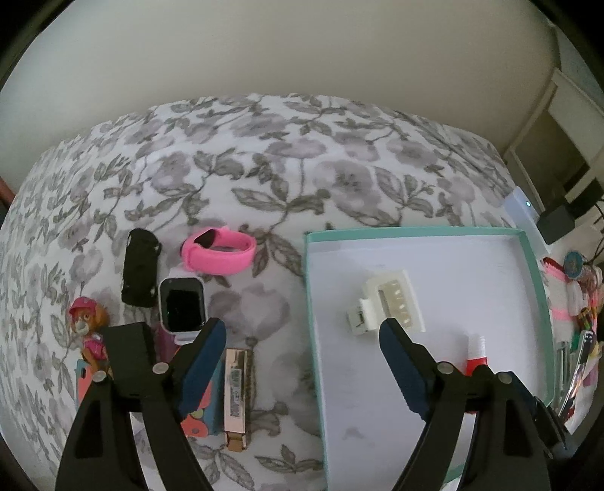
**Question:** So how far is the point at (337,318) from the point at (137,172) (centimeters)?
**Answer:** about 30.6 cm

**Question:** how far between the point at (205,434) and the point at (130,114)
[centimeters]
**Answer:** about 55.7 cm

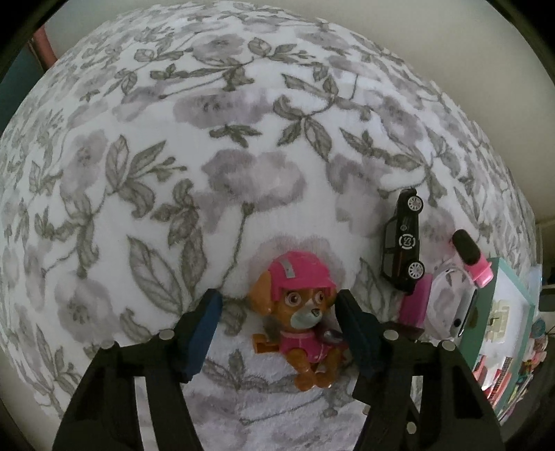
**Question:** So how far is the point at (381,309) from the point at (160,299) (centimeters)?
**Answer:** about 15.0 cm

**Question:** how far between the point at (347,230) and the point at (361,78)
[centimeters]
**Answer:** about 17.9 cm

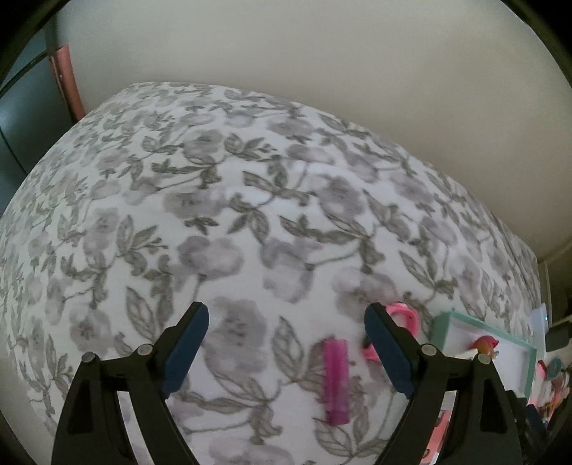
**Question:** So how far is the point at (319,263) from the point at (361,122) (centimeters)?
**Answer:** about 31.9 cm

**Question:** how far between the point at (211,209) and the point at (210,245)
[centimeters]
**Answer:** about 4.4 cm

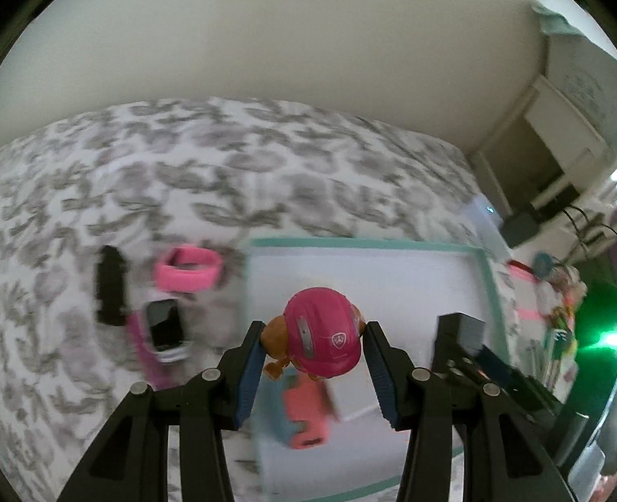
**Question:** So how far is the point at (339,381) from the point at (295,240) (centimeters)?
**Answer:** about 12.3 cm

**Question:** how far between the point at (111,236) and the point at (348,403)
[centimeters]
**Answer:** about 28.0 cm

